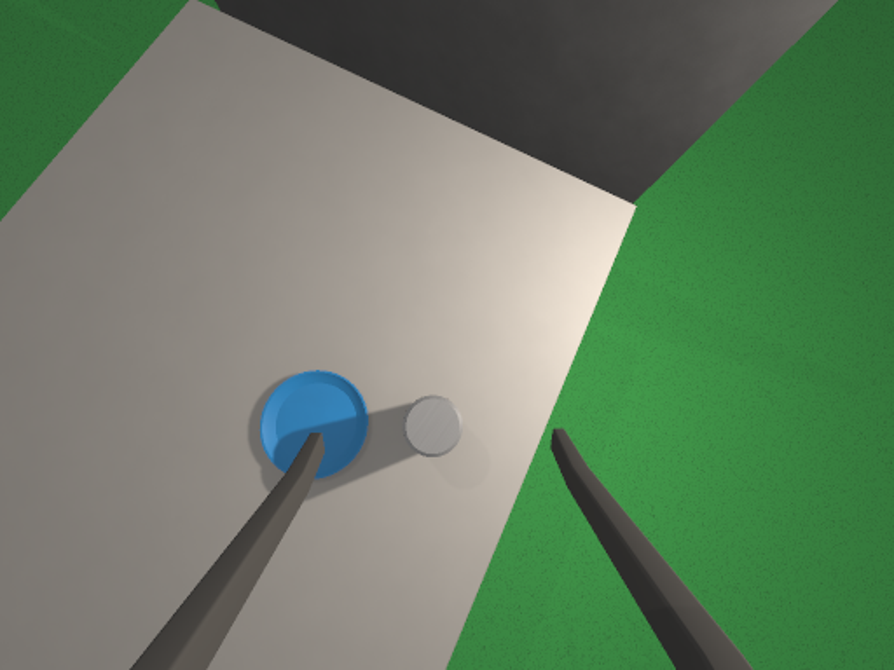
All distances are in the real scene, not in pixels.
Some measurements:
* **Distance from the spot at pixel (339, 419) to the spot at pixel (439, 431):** 178 mm
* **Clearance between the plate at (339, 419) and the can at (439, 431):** 52 mm
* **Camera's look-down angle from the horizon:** 78 degrees
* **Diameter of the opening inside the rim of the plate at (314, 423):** 137 mm
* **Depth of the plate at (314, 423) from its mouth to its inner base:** 9 mm
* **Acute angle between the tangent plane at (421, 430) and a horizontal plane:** 0 degrees
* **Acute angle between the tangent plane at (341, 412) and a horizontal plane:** 0 degrees
